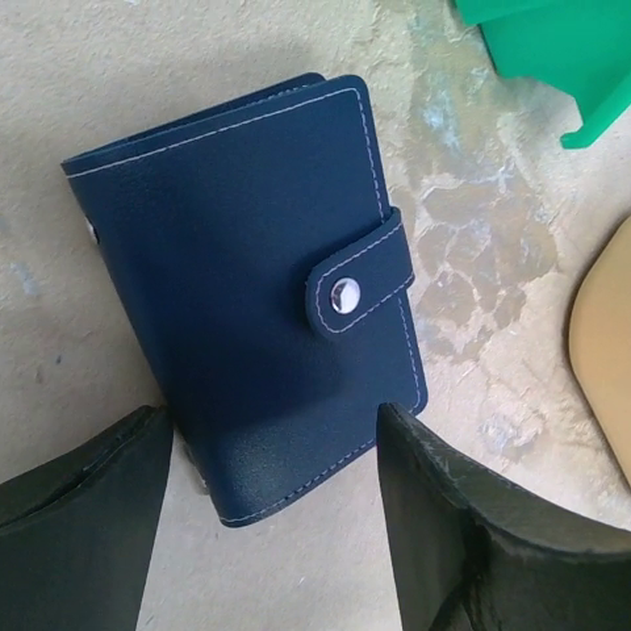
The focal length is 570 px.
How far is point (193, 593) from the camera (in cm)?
17.0
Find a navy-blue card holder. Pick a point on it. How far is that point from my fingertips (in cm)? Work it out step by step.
Where the fingertips would meet: pixel (270, 416), depth ≈ 14.8 cm
Navy-blue card holder: pixel (247, 288), depth ≈ 13.5 cm
Forward = object depth - fingertip depth = 13.5 - 14.8 = -1.3 cm
Right of the fingertips ≈ -0.5 cm
Down from the fingertips ≈ -3.3 cm
Straight-line distance = √(forward² + right² + down²) = √((-1.3)² + (-0.5)² + (-3.3)²) = 3.6 cm
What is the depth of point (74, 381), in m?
0.139
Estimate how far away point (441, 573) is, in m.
0.083
